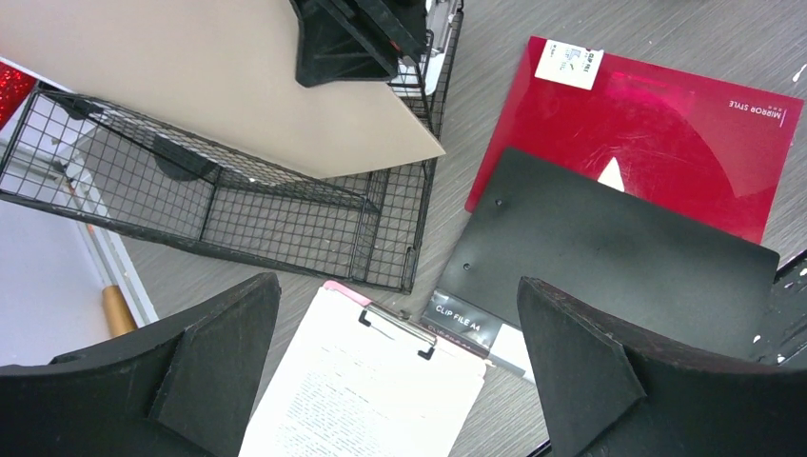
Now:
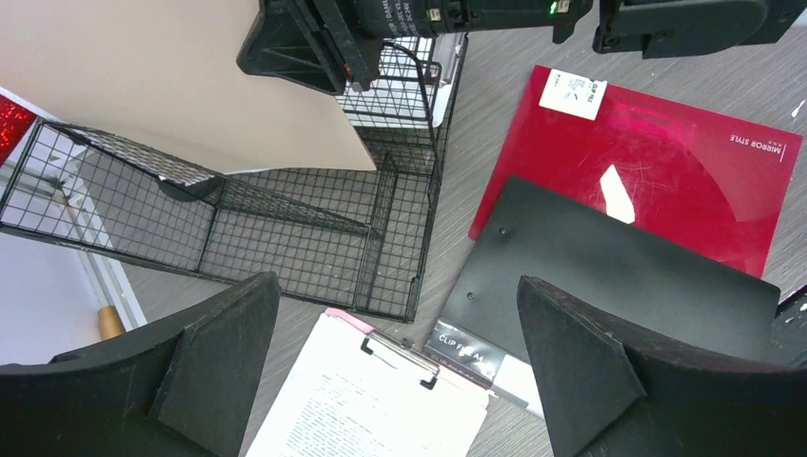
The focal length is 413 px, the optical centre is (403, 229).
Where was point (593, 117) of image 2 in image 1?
[589, 87]
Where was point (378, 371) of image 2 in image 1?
[376, 343]
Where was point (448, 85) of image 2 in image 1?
[441, 54]
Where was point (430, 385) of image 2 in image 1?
[428, 355]
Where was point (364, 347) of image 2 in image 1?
[362, 320]
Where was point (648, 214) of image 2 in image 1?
[645, 183]
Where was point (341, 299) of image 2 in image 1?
[339, 273]
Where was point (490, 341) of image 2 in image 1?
[487, 310]
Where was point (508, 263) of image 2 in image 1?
[504, 234]
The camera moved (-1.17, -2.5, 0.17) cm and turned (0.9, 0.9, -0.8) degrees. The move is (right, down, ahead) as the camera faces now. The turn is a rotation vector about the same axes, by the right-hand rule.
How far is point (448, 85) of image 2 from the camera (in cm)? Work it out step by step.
In image 1: (441, 54)
Lens distortion: small
With the camera's turn undone = (441, 54) rotated by (-0.9, -0.9, 0.8) degrees = (437, 62)
Parallax in y = 62 - 85 = -23 px
Pixels from centre = 62 - 229 = -167 px
Depth = (focal length * move down - pixels from centre * move ahead) / parallax = (413 * (-2.5) - (-167) * 0.17) / (-23) = (-1032.5 - (-28.39)) / (-23) = -1004.11 / (-23) = 43.7 cm
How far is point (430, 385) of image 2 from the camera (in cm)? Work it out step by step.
In image 1: (428, 355)
Lens distortion: small
With the camera's turn undone = (428, 355) rotated by (-0.9, -0.9, 0.8) degrees = (420, 362)
Parallax in y = 362 - 385 = -23 px
Pixels from centre = 362 - 229 = 133 px
Depth = (focal length * move down - pixels from centre * move ahead) / parallax = (413 * (-2.5) - 133 * 0.17) / (-23) = (-1032.5 - 22.61) / (-23) = -1055.11 / (-23) = 45.9 cm
